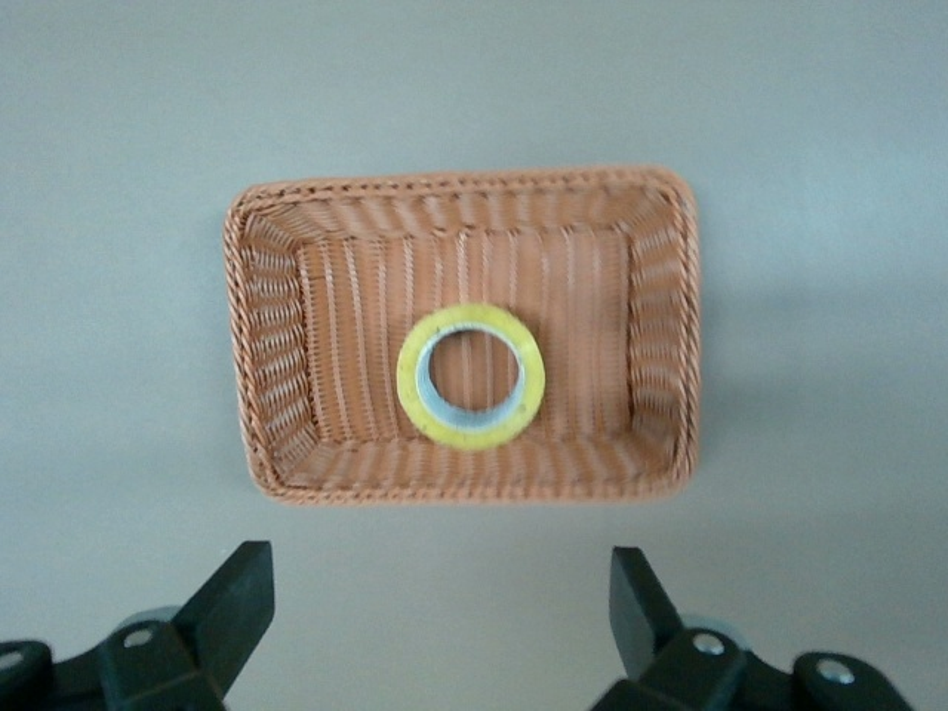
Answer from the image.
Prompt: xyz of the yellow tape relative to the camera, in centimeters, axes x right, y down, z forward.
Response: [-1.4, 5.1, 44.2]

